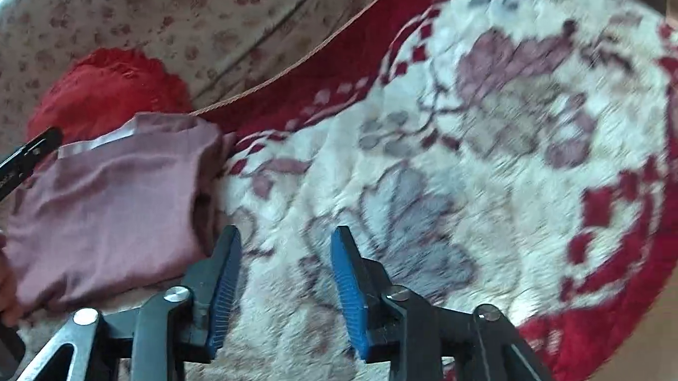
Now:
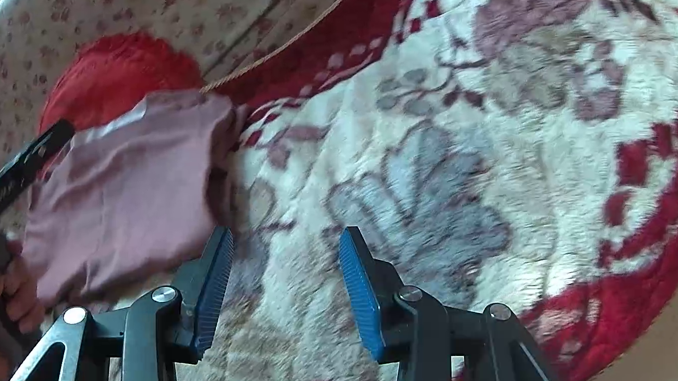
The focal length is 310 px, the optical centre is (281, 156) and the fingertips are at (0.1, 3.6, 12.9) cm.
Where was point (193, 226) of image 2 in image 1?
[177, 246]
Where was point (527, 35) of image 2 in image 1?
[507, 85]
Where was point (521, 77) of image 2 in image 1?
[497, 125]
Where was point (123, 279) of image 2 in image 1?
[104, 291]
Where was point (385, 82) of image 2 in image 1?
[368, 122]
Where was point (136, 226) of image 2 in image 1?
[120, 241]
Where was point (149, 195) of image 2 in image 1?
[134, 212]
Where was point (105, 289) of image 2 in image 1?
[86, 299]
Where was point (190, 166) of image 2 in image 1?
[177, 188]
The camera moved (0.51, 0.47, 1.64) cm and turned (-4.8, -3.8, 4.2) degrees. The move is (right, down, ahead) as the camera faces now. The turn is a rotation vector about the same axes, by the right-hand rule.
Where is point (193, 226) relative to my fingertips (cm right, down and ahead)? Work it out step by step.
In image 1: (177, 246)
Lens distortion: too large to triangulate
Depth by eye ≈ 25.5 cm
Right of the camera ≈ -7.6 cm
Down from the camera ≈ 6.0 cm
From the fingertips = (right, down, depth) − fingertips = (-7.6, 6.0, 25.5) − (0.1, 3.6, 12.9) = (-7.7, 2.4, 12.6) cm
Is that point where the fingertips would close? no
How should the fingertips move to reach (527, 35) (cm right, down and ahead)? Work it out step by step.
In image 1: (507, 85)
Lens distortion: too large to triangulate
Depth by eye ≈ 18.7 cm
Right of the camera ≈ 21.2 cm
Down from the camera ≈ -10.4 cm
From the fingertips = (right, down, depth) − fingertips = (21.2, -10.4, 18.7) − (0.1, 3.6, 12.9) = (21.1, -14.0, 5.8) cm
Is that point where the fingertips would close? no
